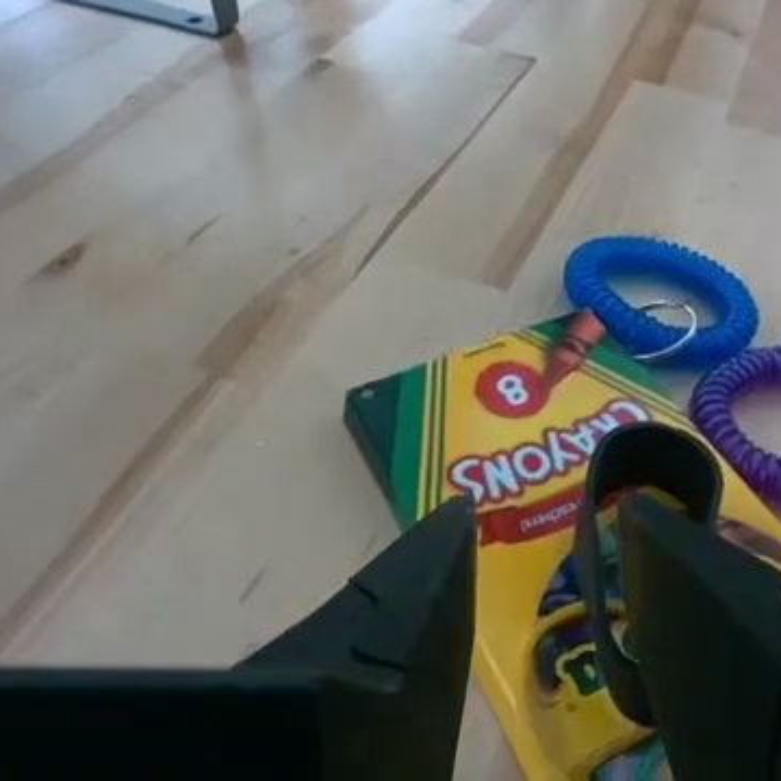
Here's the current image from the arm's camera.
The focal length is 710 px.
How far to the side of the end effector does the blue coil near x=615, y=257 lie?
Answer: With respect to the gripper tips, the lateral displacement of the blue coil near x=615, y=257 is 1.1 in right.
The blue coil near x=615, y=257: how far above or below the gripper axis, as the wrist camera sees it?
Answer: According to the wrist camera, the blue coil near x=615, y=257 sits relative to the claw's center line at 0.9 in up.
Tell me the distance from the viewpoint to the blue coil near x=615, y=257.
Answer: The depth of the blue coil near x=615, y=257 is 8.4 in.
